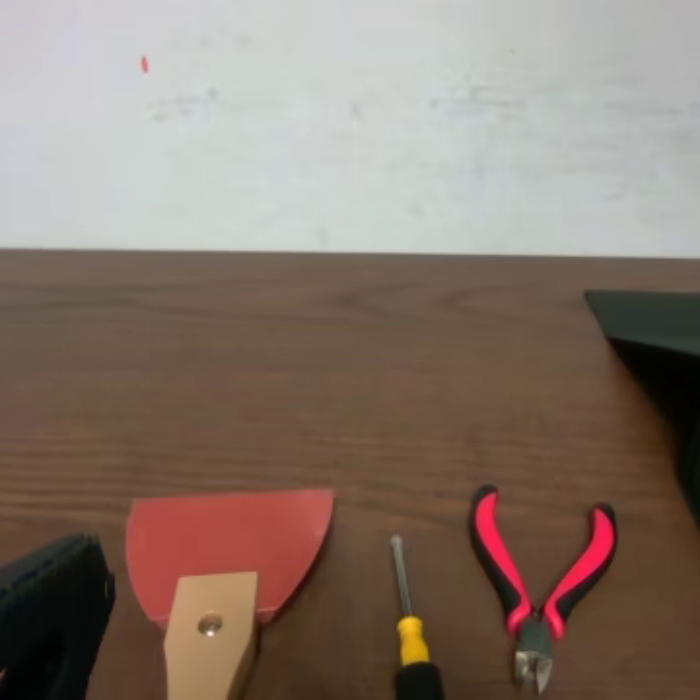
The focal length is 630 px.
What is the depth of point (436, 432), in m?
0.392
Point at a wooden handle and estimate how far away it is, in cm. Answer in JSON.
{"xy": [210, 629], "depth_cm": 25.7}
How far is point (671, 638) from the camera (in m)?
0.274
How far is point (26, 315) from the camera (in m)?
0.507
